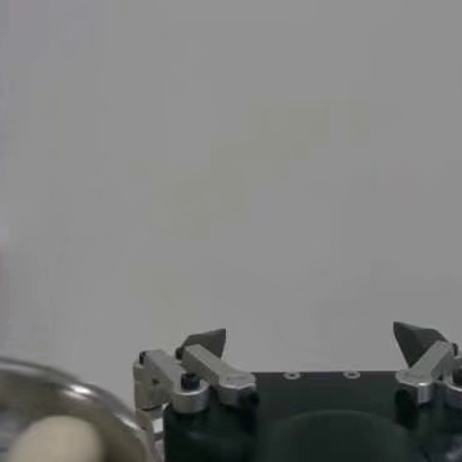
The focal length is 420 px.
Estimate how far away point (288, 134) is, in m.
0.64
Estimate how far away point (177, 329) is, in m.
0.65
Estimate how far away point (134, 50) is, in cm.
81.6
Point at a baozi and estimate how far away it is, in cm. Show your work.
Pixel: (58, 438)
Opposite edges: (19, 438), (101, 438)
Apparent size = 101 - 19 = 82 px
Actual size ≈ 7.1 cm
Distance from the camera = focal length * actual size / apparent size = 420 * 7.1 / 82 = 36.4 cm
